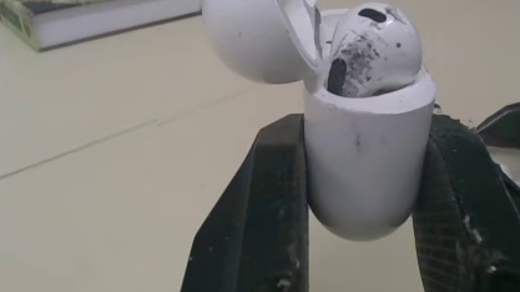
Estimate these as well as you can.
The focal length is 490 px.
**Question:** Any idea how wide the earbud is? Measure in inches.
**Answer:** 0.5 inches.

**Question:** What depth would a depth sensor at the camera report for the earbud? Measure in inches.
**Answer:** 2.8 inches.

